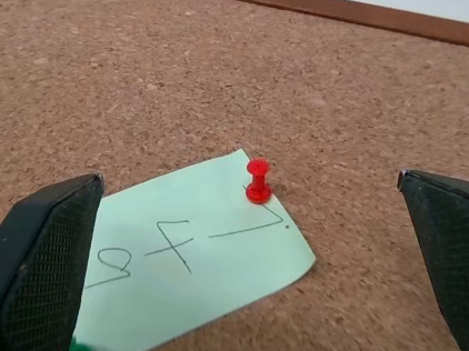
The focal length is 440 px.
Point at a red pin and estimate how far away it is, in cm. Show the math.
Pixel: (258, 182)
Edge pixels: (258, 158), (258, 203)
Size in the image = 203 - 158 = 45 px
Physical size ~ 1.5 cm
Distance = focal length * physical size / size in the image = 440 * 1.5 / 45 = 14.7 cm
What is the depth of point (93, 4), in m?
0.225
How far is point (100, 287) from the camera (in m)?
0.121
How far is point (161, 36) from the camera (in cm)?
20.5
